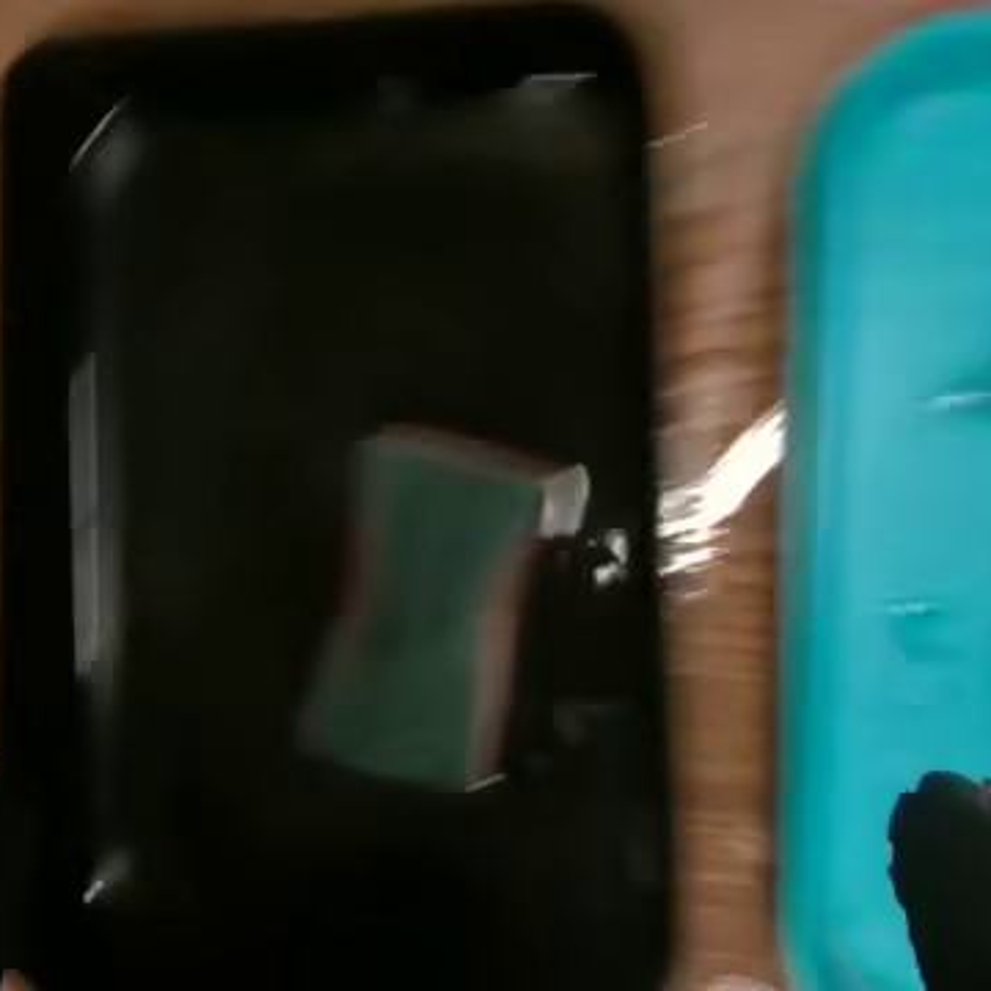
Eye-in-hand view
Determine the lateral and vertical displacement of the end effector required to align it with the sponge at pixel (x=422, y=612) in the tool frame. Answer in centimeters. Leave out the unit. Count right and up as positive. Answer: (-1.3, -7.2)
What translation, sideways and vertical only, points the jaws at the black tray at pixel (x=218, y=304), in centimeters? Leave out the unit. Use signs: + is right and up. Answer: (-7.8, 0.4)
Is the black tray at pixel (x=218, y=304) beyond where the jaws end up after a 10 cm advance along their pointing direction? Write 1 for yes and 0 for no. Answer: 1
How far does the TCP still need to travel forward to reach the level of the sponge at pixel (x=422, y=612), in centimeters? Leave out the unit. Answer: 14.7
